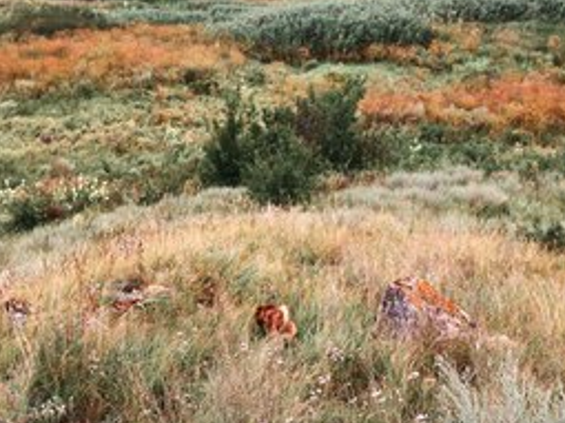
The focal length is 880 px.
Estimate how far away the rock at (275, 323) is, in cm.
534.2
